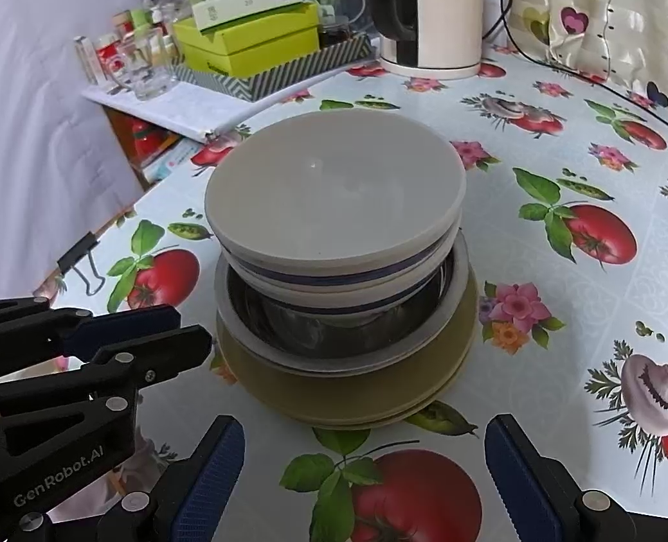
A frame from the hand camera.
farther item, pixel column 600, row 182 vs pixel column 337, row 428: pixel column 600, row 182
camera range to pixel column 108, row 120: 0.926 metres
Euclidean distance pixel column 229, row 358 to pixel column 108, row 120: 1.046 metres
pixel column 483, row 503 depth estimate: 0.161 metres
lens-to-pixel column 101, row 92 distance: 0.752 metres
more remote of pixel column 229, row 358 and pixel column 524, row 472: pixel column 229, row 358
